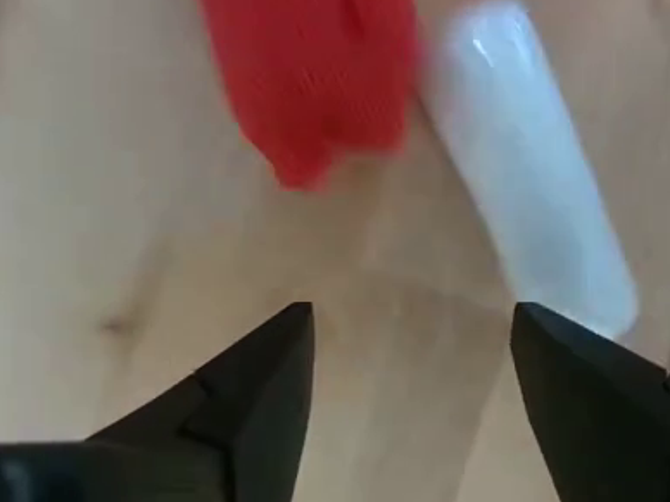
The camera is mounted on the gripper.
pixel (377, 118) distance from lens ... 4 in
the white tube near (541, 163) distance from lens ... 5 in
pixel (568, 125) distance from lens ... 5 in
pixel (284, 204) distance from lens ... 5 in
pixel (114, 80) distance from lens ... 5 in
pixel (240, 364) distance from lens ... 3 in
